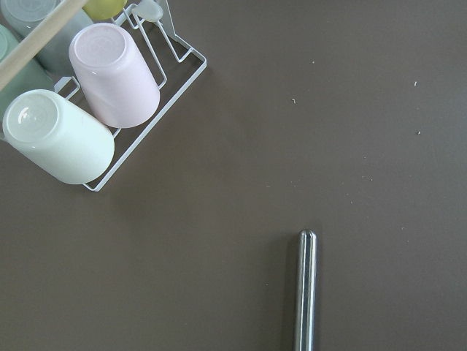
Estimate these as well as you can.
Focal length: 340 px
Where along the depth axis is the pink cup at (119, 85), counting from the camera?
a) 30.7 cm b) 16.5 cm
a
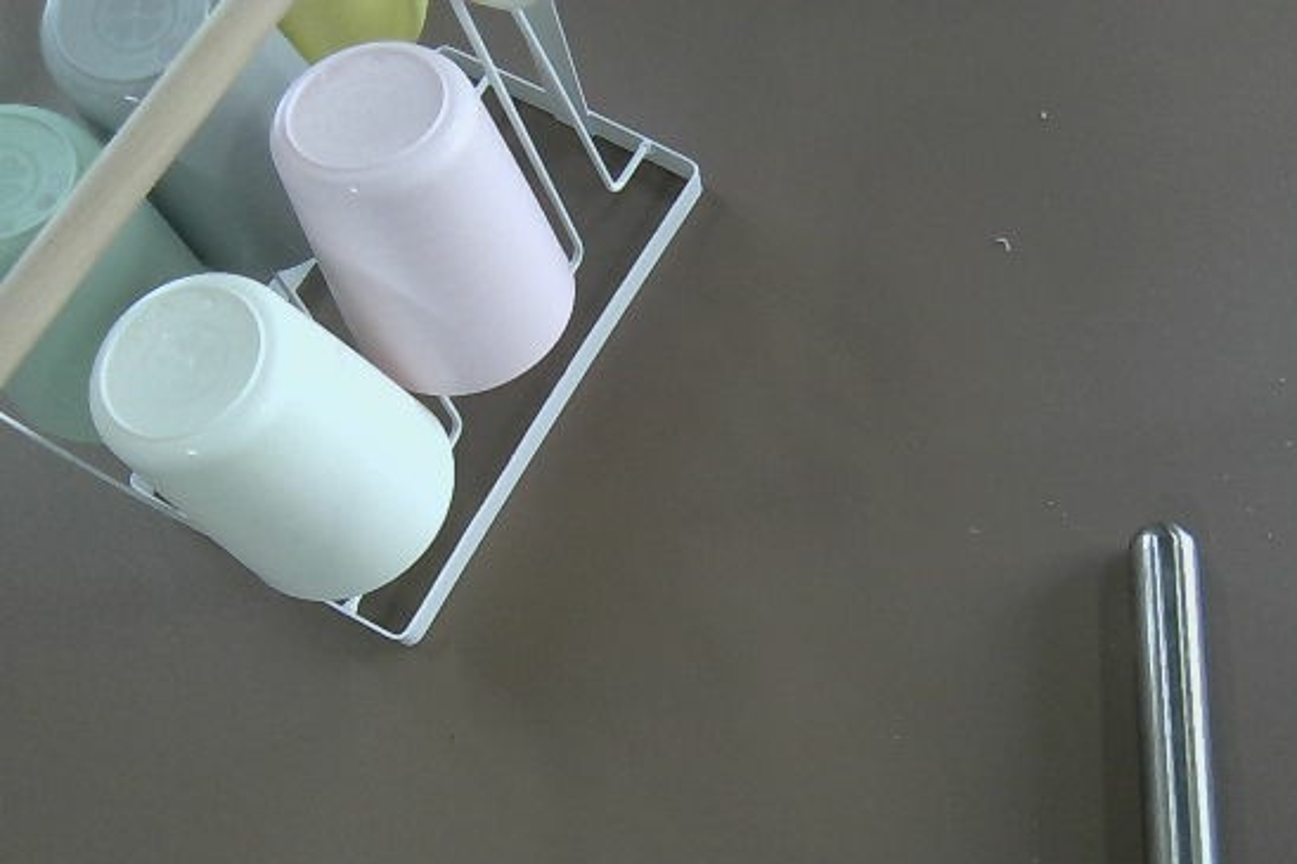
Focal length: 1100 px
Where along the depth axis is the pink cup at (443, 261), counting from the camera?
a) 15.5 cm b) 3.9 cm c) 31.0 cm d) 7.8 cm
c
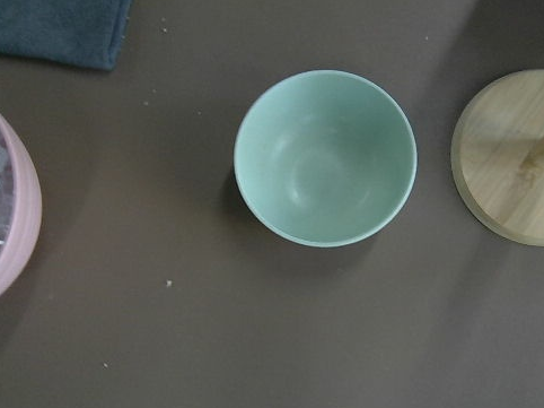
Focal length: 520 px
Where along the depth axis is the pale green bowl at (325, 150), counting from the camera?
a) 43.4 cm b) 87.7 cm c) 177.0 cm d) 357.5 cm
a
